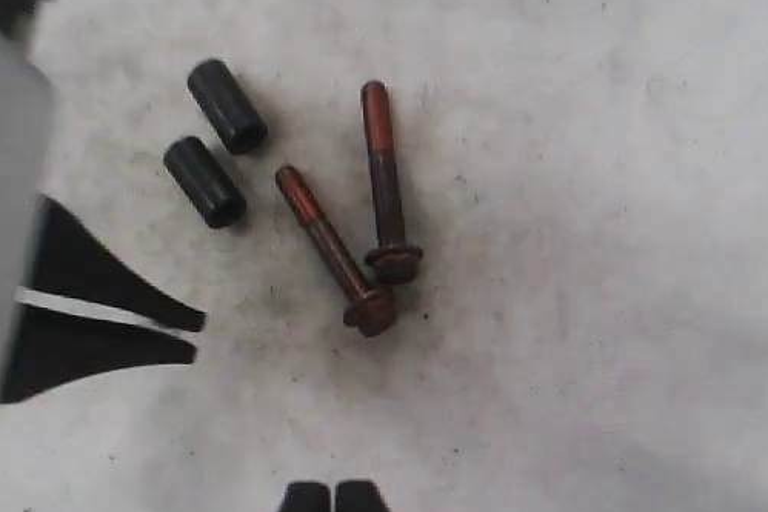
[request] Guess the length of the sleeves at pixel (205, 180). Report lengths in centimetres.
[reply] About 3.8 centimetres
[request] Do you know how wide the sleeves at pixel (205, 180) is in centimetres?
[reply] About 1.7 centimetres
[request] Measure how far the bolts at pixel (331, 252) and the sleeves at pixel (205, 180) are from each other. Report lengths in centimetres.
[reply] About 5.8 centimetres
